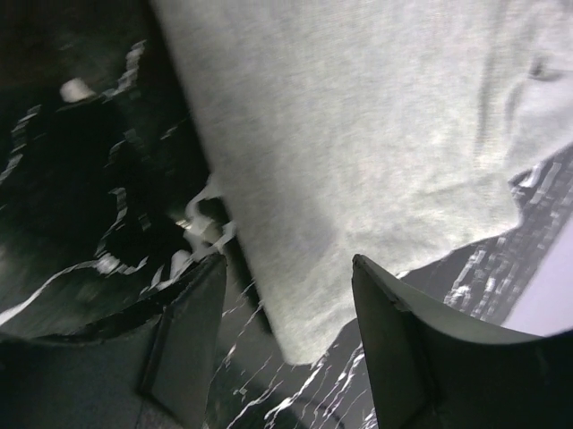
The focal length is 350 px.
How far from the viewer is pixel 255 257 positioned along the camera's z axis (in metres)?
0.154

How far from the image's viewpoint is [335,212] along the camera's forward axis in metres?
0.163

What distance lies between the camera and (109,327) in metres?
0.076

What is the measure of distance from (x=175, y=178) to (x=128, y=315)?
55mm

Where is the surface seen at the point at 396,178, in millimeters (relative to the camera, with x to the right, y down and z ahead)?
(55, -21, 181)

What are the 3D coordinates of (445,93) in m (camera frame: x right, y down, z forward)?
(0.077, -0.062, 0.173)

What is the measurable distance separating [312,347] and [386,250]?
0.218ft

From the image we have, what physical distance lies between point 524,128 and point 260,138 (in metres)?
0.212

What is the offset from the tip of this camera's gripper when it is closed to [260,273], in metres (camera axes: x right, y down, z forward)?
(-0.012, 0.006, 0.011)

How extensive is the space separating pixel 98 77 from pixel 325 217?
10.2cm

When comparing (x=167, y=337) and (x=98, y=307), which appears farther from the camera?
(x=98, y=307)

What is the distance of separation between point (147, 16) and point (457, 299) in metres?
0.369

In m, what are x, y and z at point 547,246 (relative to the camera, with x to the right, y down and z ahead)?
(0.383, 0.042, 0.516)

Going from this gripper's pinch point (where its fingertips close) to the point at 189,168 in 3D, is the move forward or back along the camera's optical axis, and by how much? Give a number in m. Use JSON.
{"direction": "back", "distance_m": 0.022}

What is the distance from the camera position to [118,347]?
5.9cm

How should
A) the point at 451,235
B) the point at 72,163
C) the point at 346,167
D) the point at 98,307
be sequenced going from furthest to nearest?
the point at 451,235 → the point at 346,167 → the point at 98,307 → the point at 72,163

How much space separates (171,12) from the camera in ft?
0.319

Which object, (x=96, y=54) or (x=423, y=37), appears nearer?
(x=96, y=54)

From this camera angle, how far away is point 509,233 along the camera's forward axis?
0.381m

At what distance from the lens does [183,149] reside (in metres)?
0.123

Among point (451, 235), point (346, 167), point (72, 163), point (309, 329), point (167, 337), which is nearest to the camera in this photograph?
point (167, 337)

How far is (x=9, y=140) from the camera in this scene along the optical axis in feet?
0.306

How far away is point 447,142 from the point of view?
0.628 ft

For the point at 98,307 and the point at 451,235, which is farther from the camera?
the point at 451,235

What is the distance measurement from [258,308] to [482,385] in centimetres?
13.8

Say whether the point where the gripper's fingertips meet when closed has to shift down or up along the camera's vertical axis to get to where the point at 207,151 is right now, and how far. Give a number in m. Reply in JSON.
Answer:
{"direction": "up", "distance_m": 0.043}

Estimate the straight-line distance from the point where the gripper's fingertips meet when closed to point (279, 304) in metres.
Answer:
0.032
